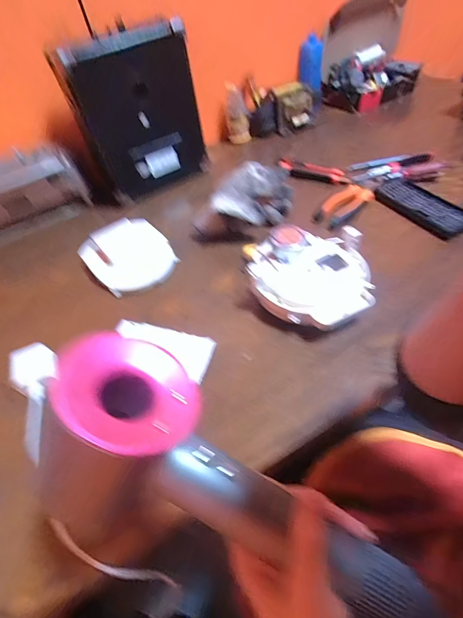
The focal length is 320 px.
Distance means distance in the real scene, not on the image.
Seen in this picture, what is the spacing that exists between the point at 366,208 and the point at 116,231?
408mm

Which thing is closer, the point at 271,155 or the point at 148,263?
the point at 148,263

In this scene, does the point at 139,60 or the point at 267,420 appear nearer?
the point at 267,420

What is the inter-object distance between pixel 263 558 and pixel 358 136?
2.646ft

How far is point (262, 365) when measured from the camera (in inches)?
14.81

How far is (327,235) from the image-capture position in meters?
0.514

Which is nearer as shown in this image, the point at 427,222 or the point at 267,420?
the point at 267,420

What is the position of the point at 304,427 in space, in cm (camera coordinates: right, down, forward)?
(7.3, 12.0, 32.4)

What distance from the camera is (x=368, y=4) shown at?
0.661 meters

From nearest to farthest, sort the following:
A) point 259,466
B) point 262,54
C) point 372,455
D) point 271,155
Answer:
point 259,466
point 372,455
point 271,155
point 262,54

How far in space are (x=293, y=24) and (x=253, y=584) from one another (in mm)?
1110

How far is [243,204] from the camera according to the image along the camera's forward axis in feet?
1.586

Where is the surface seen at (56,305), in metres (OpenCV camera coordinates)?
(-0.269, -0.006, 0.493)

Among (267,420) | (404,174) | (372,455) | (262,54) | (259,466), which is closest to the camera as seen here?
(259,466)

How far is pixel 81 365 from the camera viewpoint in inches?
6.87

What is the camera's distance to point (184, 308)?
17.79 inches

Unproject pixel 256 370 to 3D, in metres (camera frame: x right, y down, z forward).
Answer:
(0.029, 0.071, 0.373)

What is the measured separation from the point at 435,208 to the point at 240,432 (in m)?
0.436

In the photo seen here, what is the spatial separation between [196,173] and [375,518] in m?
0.656

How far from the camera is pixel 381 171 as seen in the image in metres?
0.574

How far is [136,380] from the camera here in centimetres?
18.8

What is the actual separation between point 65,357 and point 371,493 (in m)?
0.381

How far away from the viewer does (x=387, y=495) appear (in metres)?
0.375
